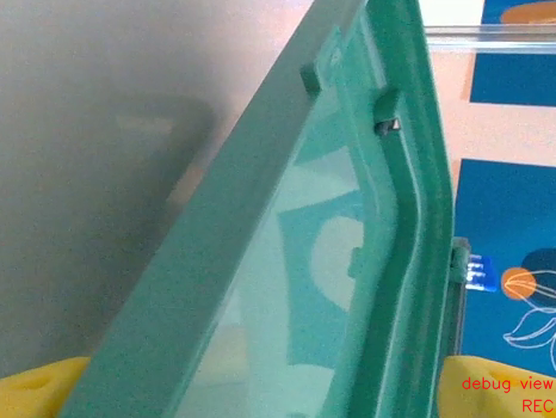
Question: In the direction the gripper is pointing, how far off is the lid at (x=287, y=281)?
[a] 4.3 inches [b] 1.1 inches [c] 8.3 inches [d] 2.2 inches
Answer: [d] 2.2 inches

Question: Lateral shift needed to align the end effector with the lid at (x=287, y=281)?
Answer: Right: 0.2 inches

